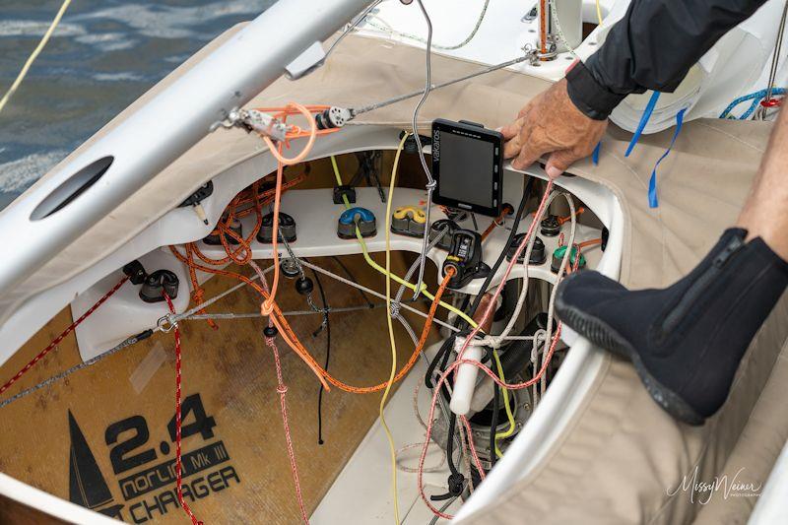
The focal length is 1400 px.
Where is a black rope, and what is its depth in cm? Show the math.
Position in the image: (328, 355)
Edge pixels: (316, 272), (322, 443)
Size in the image = √((322 - 316)² + (443 - 272)²) = 171 px
Real size ≈ 25.0 cm
Depth = focal length × real size / size in the image = 1400 × 25.0 / 171 = 204.7 cm
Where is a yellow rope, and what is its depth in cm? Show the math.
Position in the image: (389, 331)
Edge pixels: (398, 523), (404, 136)
Size in the image = √((404 - 398)² + (523 - 136)²) = 387 px
Real size ≈ 54.8 cm
Depth = focal length × real size / size in the image = 1400 × 54.8 / 387 = 198.2 cm
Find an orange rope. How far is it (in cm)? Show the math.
Position in the image: (246, 252)
Edge pixels: (260, 108), (355, 392)
Size in the image = √((355 - 260)² + (392 - 108)²) = 299 px
Real size ≈ 37.8 cm
Depth = focal length × real size / size in the image = 1400 × 37.8 / 299 = 177.0 cm
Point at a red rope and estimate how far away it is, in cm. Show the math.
Position in the image: (283, 403)
Edge pixels: (253, 261), (306, 523)
Size in the image = √((306 - 253)² + (523 - 261)²) = 267 px
Real size ≈ 34.8 cm
Depth = focal length × real size / size in the image = 1400 × 34.8 / 267 = 182.5 cm
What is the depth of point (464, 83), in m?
1.761
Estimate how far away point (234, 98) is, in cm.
143.3
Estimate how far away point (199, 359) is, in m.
1.960
